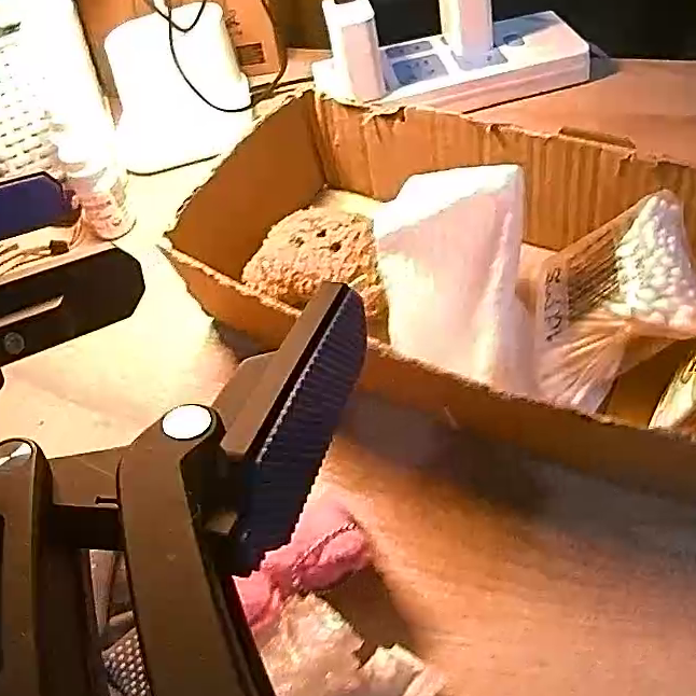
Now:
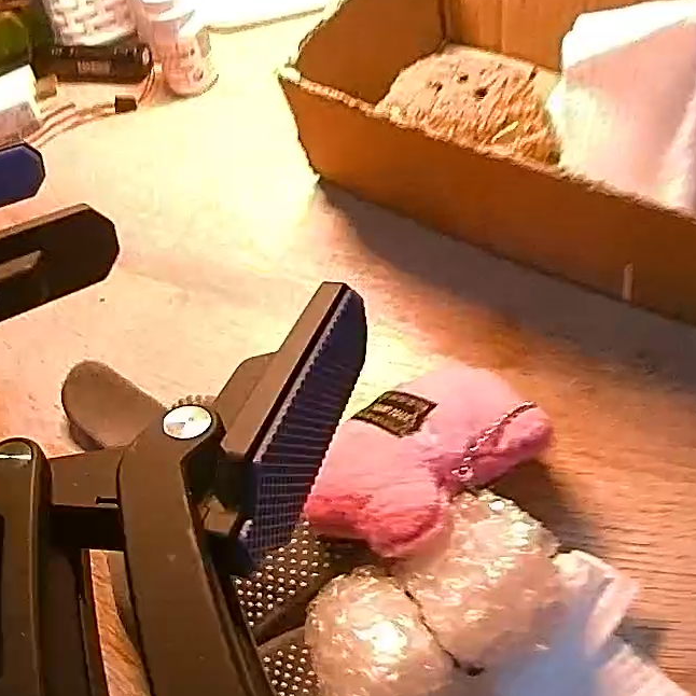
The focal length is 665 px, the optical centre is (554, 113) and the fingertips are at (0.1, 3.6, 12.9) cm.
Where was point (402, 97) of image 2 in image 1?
[269, 253]
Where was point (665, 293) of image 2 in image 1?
[485, 428]
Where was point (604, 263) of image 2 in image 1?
[428, 404]
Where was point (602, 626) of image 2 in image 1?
out of view
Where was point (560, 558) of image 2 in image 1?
[373, 652]
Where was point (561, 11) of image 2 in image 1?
[410, 164]
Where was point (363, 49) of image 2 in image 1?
[239, 207]
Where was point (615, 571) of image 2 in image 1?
[425, 665]
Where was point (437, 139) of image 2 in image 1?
[273, 307]
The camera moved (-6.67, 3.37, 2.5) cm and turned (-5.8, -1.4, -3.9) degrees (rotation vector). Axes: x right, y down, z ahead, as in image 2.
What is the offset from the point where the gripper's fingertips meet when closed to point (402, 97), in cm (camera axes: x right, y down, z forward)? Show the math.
Same point in image 1: (269, 253)
Lens distortion: too large to triangulate
Estimated depth ≈ 27.1 cm
Right of the camera = (x − centre x) × depth / focal length = (402 − 554) × 27.1 / 665 = -6.2 cm
Down from the camera = (y − centre y) × depth / focal length = (97 − 113) × 27.1 / 665 = -0.7 cm
From the fingertips = (right, down, depth) − fingertips = (-6.2, -0.7, 27.1) − (0.1, 3.6, 12.9) = (-6.3, -4.3, 14.2) cm
Would closing now pinch that exact spot? no
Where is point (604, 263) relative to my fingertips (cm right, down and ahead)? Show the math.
Same point in image 1: (428, 404)
Lens distortion: too large to triangulate
Estimated depth ≈ 22.2 cm
Right of the camera = (x − centre x) × depth / focal length = (604 − 554) × 22.2 / 665 = 1.7 cm
Down from the camera = (y − centre y) × depth / focal length = (263 − 113) × 22.2 / 665 = 5.0 cm
From the fingertips = (right, down, depth) − fingertips = (1.7, 5.0, 22.2) − (0.1, 3.6, 12.9) = (1.6, 1.4, 9.3) cm
Would closing now pinch that exact spot? no
